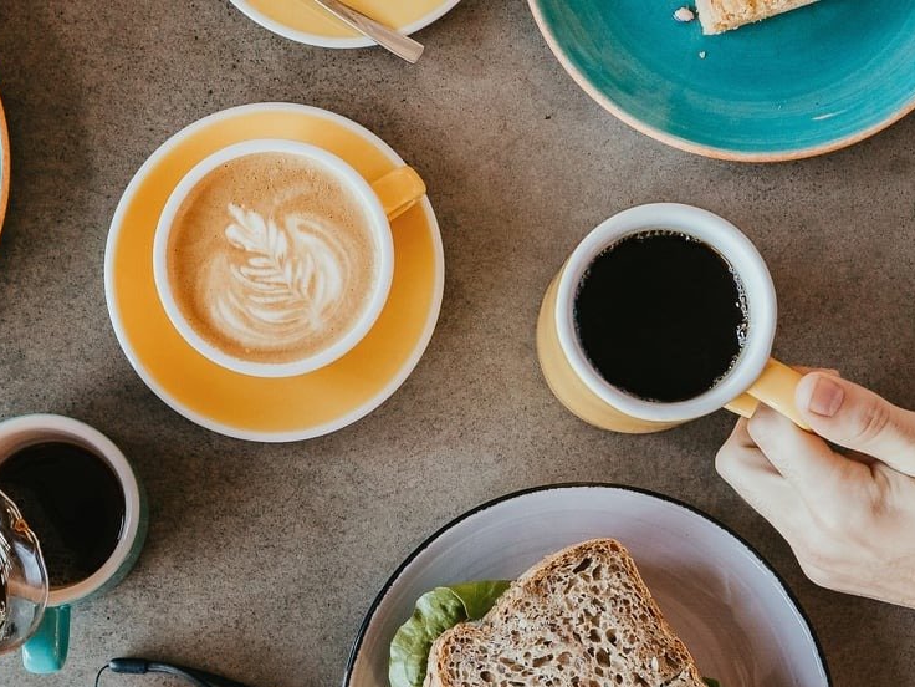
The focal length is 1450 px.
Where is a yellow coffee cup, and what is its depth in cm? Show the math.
Location: (630, 407)
Edges: (537, 332), (773, 332)
Size in the image = 773 - 537 = 236 px
Real size ≈ 10.1 cm
Depth = focal length × real size / size in the image = 1450 × 10.1 / 236 = 62.1 cm
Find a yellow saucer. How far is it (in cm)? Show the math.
Location: (257, 393)
Edges: (129, 184), (394, 391)
Size in the image = √((394 - 129)² + (391 - 184)²) = 336 px
Real size ≈ 15.3 cm
Depth = focal length × real size / size in the image = 1450 × 15.3 / 336 = 66.0 cm
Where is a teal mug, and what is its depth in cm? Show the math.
Location: (127, 530)
Edges: (47, 415), (59, 668)
Size in the image = √((59 - 47)² + (668 - 415)²) = 253 px
Real size ≈ 11.3 cm
Depth = focal length × real size / size in the image = 1450 × 11.3 / 253 = 64.8 cm
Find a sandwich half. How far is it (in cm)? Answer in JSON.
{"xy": [547, 662], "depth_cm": 63.5}
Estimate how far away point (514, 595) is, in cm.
63.5
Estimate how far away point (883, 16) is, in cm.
65.2
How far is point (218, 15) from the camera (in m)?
0.682
